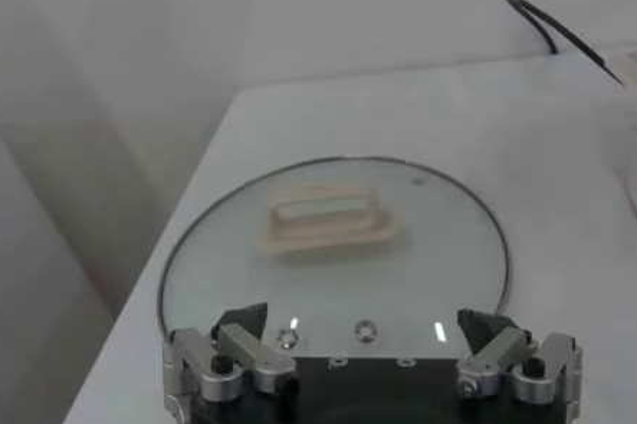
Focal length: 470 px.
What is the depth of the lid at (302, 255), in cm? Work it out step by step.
Real size ≈ 28.1 cm
Endpoints: (172, 254), (507, 259)
Apparent size = √((507 - 172)² + (259 - 254)²) = 335 px
Depth = focal length × real size / apparent size = 470 × 28.1 / 335 = 39.4 cm
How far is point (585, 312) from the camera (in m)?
0.325
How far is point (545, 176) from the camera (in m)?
0.449
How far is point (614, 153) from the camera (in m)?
0.463
